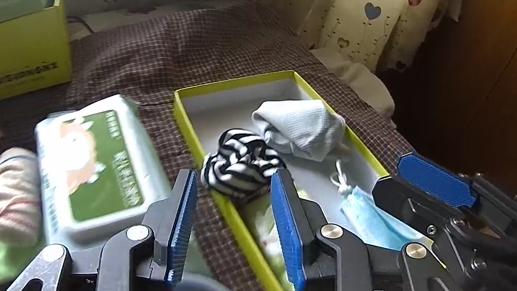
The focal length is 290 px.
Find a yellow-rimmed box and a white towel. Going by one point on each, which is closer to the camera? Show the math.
Yellow-rimmed box: at (210, 109), depth ≈ 30.3 cm
White towel: at (301, 127), depth ≈ 25.8 cm
Comparison: 25.8 < 30.3
Answer: white towel
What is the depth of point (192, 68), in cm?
35.2
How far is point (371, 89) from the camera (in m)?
0.623
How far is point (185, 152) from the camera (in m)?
0.268
